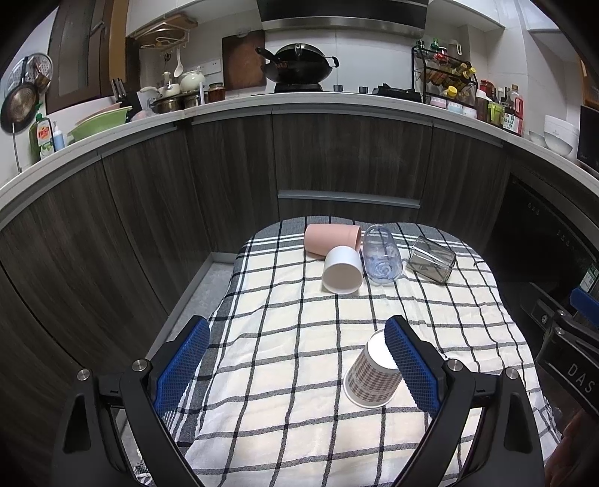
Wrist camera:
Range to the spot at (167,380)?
0.064 m
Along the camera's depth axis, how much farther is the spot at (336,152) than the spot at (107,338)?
0.297 m
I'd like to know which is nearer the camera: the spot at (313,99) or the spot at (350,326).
The spot at (350,326)
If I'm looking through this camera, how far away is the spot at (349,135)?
0.741 m
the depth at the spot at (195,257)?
1.037 m
